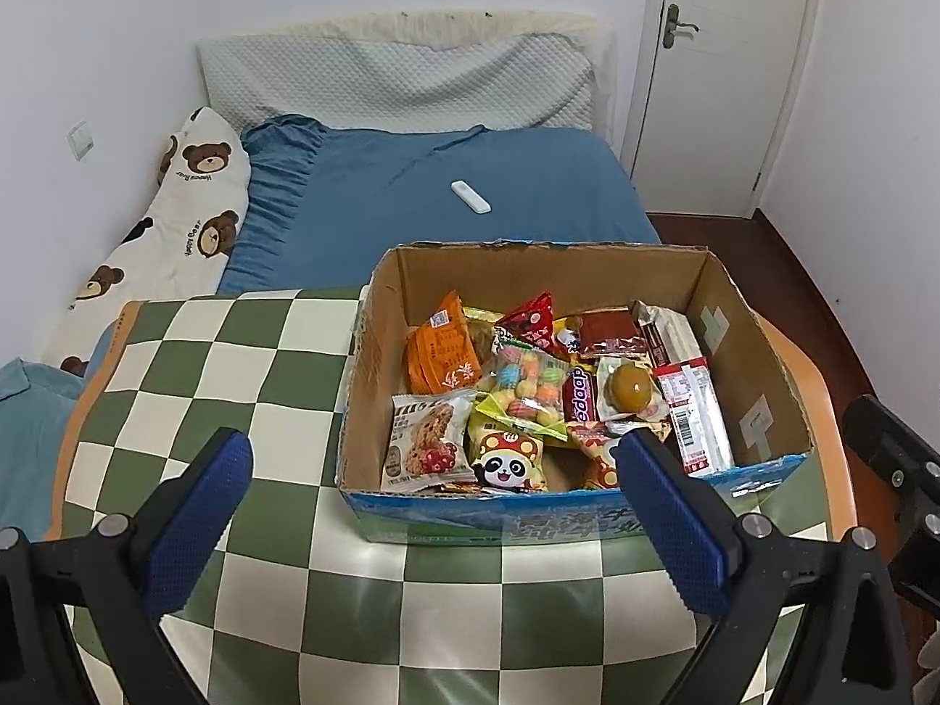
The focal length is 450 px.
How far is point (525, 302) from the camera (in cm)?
43.4
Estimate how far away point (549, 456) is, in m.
0.339
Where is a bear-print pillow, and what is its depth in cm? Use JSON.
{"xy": [172, 254], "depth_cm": 100.9}
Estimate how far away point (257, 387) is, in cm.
40.8
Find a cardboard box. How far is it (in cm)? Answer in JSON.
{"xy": [764, 418], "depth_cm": 27.0}
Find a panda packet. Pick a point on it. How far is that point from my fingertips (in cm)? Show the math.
Where the fingertips would meet: at (427, 418), depth ≈ 13.1 cm
Panda packet: at (503, 454), depth ≈ 30.9 cm
Ahead = object depth - fingertip depth = 30.9 - 13.1 = 17.8 cm
Right of the fingertips ≈ 5.4 cm
Down from the fingertips ≈ 7.6 cm
Straight-line distance = sqrt(ahead^2 + right^2 + down^2) = sqrt(17.8^2 + 5.4^2 + 7.6^2) = 20.1 cm
